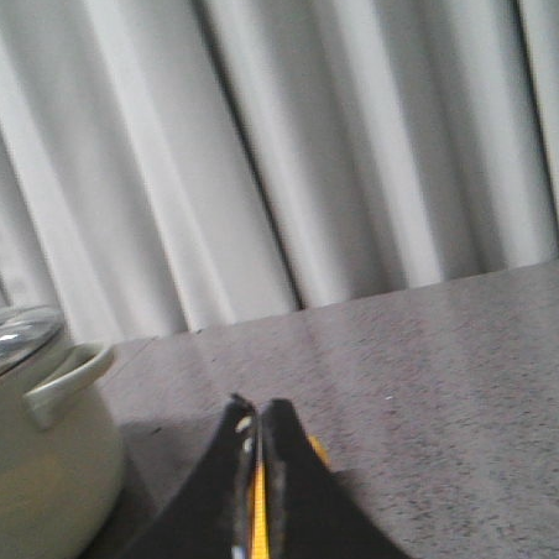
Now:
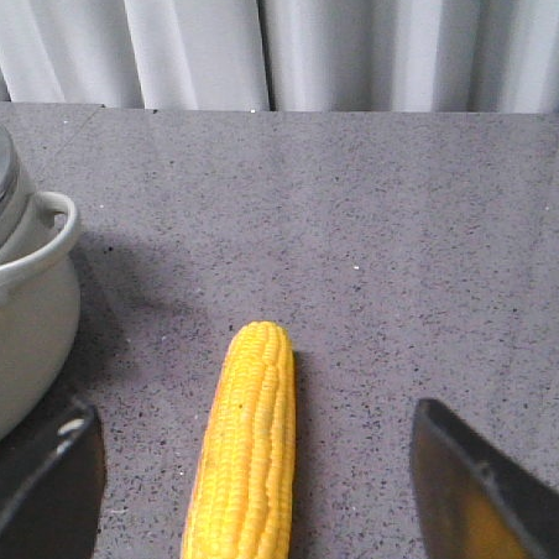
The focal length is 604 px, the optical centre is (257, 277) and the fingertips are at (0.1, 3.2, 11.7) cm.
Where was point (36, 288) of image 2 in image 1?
[76, 421]
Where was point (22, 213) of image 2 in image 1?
[64, 360]
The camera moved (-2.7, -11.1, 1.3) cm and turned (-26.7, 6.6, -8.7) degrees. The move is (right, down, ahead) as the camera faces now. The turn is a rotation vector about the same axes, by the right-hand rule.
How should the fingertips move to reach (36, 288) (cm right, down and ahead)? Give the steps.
Same point in image 1: (76, 421)
Lens distortion: small
Without the rotation = (76, 421) rotated by (26.7, -6.6, 8.7) degrees = (-5, 98)
Shift in y = 98 - 288 = -190 px
Pixels from centre = 98 - 277 = -179 px
Depth = (focal length * move down - pixels from centre * move ahead) / shift = (604 * (-11.1) - (-179) * 1.3) / (-190) = (-6704.4 - (-232.7)) / (-190) = -6471.7 / (-190) = 34.1 cm
Right of the camera = (x - centre x) * depth / focal length = (36 - 257) * 34.1 / 604 = -12.5 cm
Down from the camera = (y - centre y) * depth / focal length = (288 - 277) * 34.1 / 604 = 0.6 cm
From the fingertips = (right, down, depth) - fingertips = (-12.5, 0.6, 34.1) - (0.1, 3.2, 11.7) = (-12.6, -2.6, 22.4) cm
If I closed now, would that point be between the fingertips? no
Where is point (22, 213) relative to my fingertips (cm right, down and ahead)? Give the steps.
Same point in image 1: (64, 360)
Lens distortion: small
Without the rotation = (64, 360) rotated by (26.7, -6.6, 8.7) degrees = (-20, 28)
Shift in y = 28 - 213 = -185 px
Pixels from centre = 28 - 277 = -249 px
Depth = (focal length * move down - pixels from centre * move ahead) / shift = (604 * (-11.1) - (-249) * 1.3) / (-185) = (-6704.4 - (-323.7)) / (-185) = -6380.7 / (-185) = 34.5 cm
Right of the camera = (x - centre x) * depth / focal length = (22 - 257) * 34.5 / 604 = -13.4 cm
Down from the camera = (y - centre y) * depth / focal length = (213 - 277) * 34.5 / 604 = -3.7 cm
From the fingertips = (right, down, depth) - fingertips = (-13.4, -3.7, 34.5) - (0.1, 3.2, 11.7) = (-13.5, -6.9, 22.8) cm
If I closed now, would that point be between the fingertips? no
